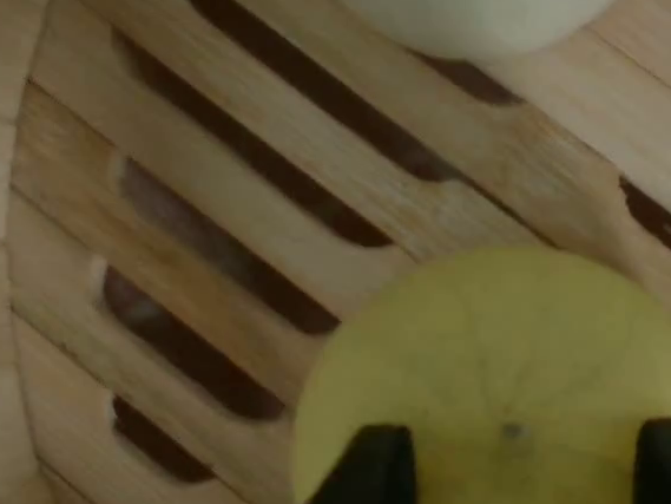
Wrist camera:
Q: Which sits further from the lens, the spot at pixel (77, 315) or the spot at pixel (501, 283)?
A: the spot at pixel (77, 315)
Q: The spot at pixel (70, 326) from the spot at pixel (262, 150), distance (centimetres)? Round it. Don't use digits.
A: four centimetres
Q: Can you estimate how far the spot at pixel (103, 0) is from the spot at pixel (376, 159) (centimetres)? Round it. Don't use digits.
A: five centimetres
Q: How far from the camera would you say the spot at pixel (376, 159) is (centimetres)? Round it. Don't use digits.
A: sixteen centimetres
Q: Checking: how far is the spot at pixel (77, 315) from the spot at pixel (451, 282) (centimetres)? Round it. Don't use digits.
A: six centimetres
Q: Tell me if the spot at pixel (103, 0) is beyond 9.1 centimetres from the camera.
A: yes
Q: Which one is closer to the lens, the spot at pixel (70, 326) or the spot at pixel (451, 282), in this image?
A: the spot at pixel (451, 282)
